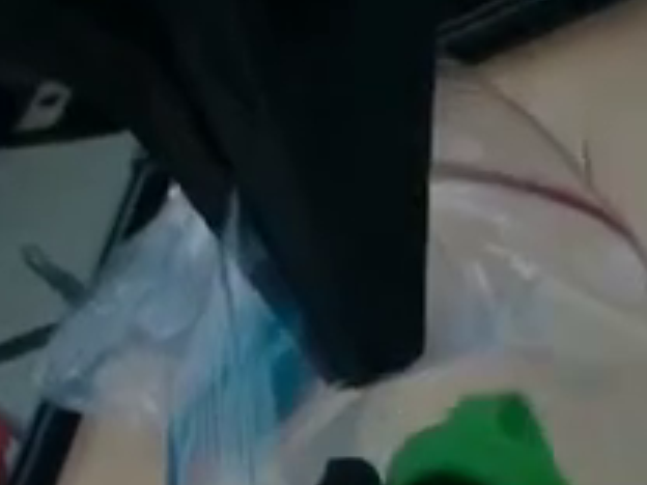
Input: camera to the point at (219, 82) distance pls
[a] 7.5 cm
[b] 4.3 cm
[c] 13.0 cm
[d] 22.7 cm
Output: [c] 13.0 cm
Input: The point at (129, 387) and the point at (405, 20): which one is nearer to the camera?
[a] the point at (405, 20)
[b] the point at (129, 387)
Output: [a] the point at (405, 20)
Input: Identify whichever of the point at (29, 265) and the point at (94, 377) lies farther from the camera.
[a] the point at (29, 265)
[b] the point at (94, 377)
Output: [a] the point at (29, 265)
